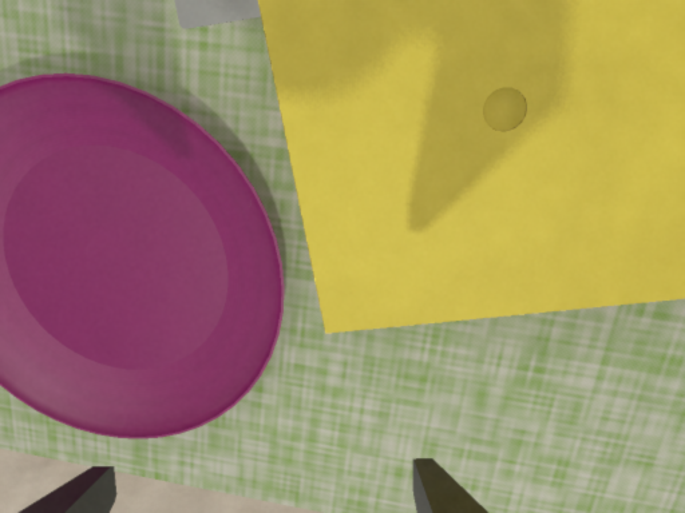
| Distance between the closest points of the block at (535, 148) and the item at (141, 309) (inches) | 0.9 |
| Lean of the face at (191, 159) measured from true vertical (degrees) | 71 |
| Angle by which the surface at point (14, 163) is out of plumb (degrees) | 74 |
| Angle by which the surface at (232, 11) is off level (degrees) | 0 |
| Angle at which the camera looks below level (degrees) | 69 |
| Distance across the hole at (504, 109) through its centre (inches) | 0.7 |
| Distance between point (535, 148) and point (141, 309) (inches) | 9.8 |
